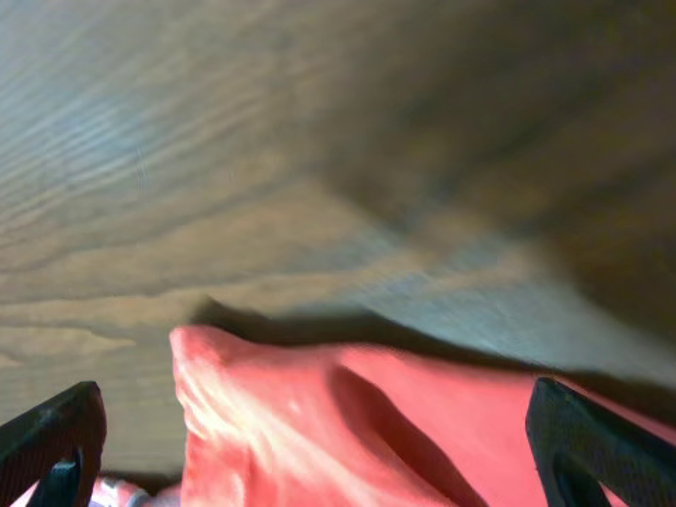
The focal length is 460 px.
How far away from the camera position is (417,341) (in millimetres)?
150

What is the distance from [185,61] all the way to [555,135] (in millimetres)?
148

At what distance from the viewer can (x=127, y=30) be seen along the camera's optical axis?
20.6 centimetres

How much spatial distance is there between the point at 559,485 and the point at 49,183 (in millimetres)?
261

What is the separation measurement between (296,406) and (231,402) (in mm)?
30

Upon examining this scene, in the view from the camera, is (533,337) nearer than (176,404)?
Yes

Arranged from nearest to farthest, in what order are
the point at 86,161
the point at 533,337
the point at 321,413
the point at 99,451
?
the point at 99,451 → the point at 533,337 → the point at 321,413 → the point at 86,161

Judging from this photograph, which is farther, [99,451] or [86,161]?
[86,161]

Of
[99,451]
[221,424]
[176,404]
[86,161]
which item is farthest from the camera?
[86,161]

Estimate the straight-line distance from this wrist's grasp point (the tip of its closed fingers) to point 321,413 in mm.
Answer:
64

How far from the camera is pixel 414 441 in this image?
5.92 inches

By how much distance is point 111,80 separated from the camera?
0.212 meters

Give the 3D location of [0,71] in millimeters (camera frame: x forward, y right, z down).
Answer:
(255, -198, -107)

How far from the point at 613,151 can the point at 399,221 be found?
0.062 meters

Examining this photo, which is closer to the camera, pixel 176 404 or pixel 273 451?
pixel 273 451

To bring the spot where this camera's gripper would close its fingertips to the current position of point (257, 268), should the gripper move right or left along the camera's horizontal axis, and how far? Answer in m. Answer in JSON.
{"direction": "left", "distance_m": 0.026}

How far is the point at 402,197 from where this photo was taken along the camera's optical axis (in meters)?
0.150

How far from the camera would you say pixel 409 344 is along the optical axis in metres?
0.152

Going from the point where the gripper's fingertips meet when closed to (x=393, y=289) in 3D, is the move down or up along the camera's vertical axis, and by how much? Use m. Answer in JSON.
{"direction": "up", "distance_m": 0.023}

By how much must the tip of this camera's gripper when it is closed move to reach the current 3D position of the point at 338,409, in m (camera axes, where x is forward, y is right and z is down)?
(0.060, 0.006, 0.018)

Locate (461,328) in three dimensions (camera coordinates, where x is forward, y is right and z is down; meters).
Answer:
(0.144, 0.038, 0.023)

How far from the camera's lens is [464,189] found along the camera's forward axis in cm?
14.2

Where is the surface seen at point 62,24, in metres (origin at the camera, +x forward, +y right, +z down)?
(0.227, -0.143, -0.119)

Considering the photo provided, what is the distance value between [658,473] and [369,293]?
0.326 ft

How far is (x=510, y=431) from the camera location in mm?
138

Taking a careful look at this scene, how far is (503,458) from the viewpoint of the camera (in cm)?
13.9

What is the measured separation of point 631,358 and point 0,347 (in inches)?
12.58
